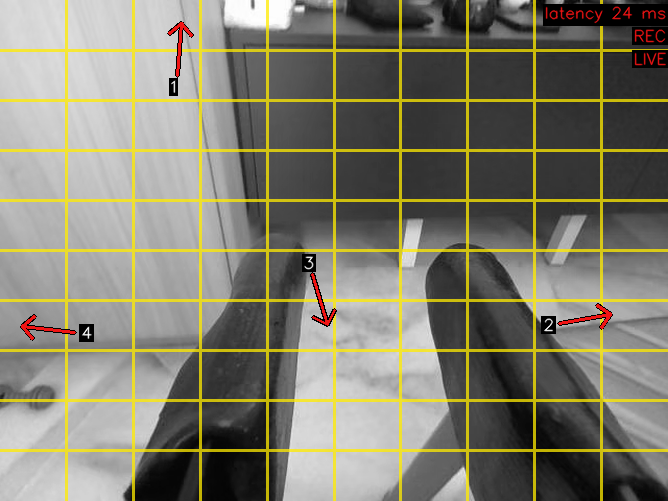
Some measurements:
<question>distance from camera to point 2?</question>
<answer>roughly 96.8 centimeters</answer>
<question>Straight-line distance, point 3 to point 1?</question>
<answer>roughly 63.5 centimeters</answer>
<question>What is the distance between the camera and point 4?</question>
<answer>roughly 69.7 centimeters</answer>
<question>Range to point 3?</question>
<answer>roughly 91.3 centimeters</answer>
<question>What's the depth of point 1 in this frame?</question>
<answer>roughly 44.1 centimeters</answer>
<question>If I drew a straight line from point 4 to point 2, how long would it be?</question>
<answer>roughly 119.2 centimeters</answer>
